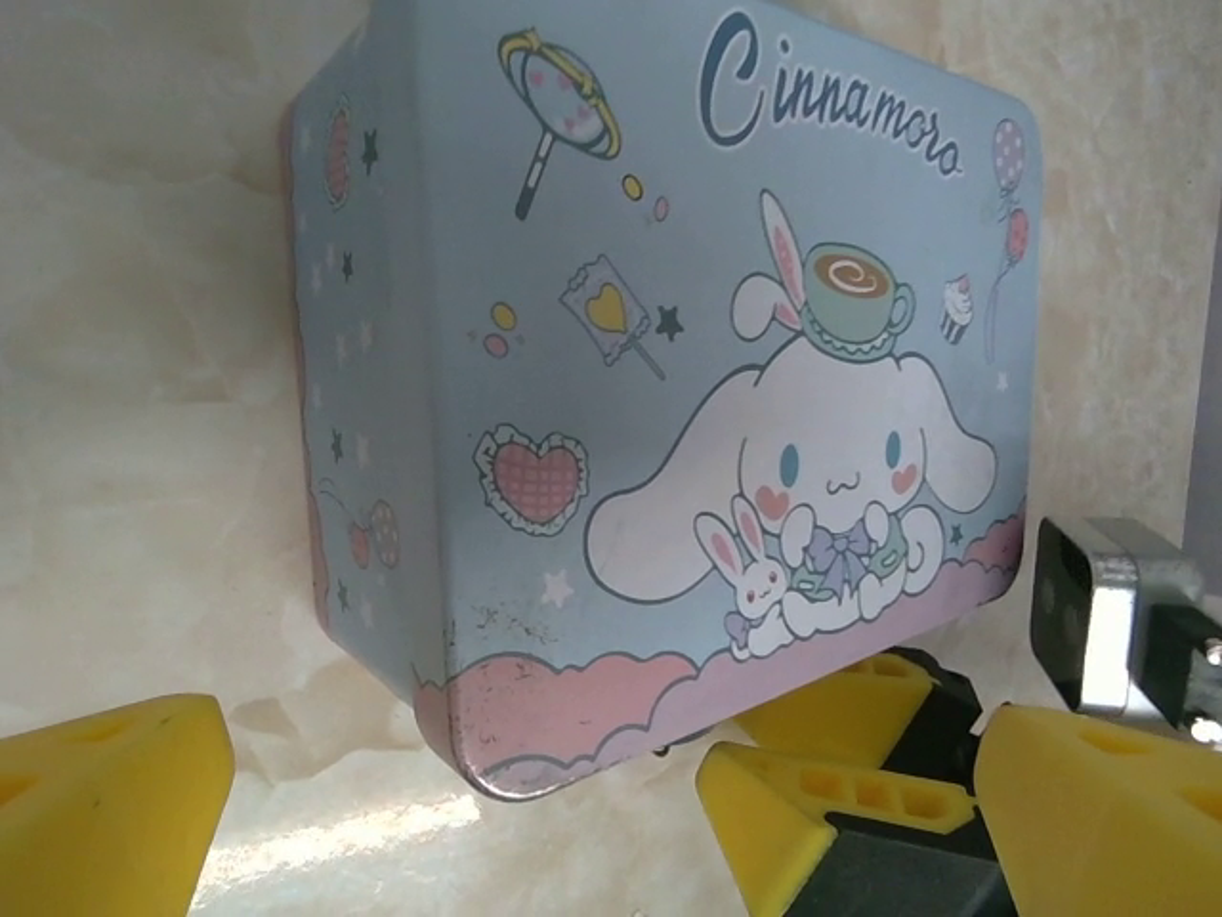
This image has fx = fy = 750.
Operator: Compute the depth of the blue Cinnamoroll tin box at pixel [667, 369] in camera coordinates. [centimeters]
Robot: 12.3 centimeters
